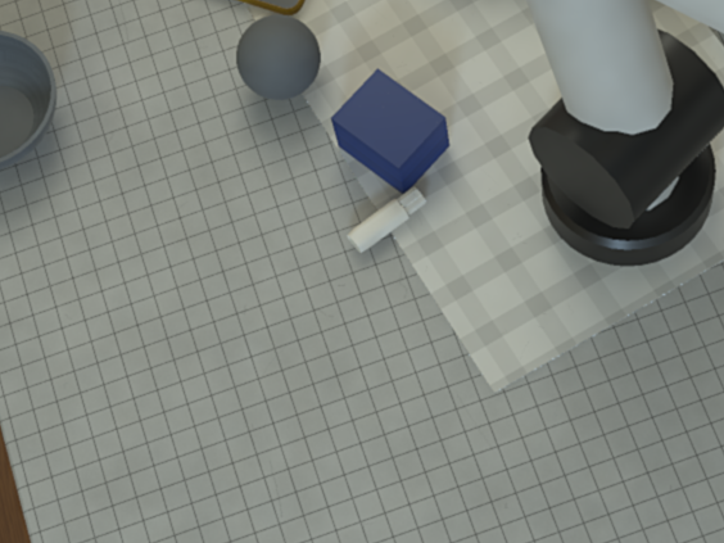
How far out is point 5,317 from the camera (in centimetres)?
119.2

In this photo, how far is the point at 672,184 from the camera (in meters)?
1.125

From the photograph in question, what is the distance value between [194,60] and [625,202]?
349mm

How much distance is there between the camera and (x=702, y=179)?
1136 millimetres

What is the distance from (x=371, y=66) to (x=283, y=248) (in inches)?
5.69

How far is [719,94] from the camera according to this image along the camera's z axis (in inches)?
42.09

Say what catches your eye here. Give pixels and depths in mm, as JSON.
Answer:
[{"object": "block", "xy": [390, 131], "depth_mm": 1166}, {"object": "ball", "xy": [277, 57], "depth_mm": 1183}, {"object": "plug", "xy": [385, 220], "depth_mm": 1174}]

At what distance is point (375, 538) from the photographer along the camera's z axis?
43.57 inches

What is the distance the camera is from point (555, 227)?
1162 mm

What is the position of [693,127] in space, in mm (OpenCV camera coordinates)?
(195, -85, 1065)

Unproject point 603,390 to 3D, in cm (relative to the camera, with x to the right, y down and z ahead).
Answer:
(15.0, 7.4, 112.7)

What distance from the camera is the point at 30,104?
1249 mm

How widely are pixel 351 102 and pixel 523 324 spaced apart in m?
0.183

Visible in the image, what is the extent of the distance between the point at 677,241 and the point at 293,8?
315 millimetres

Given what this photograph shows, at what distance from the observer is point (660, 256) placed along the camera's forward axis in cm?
114.4
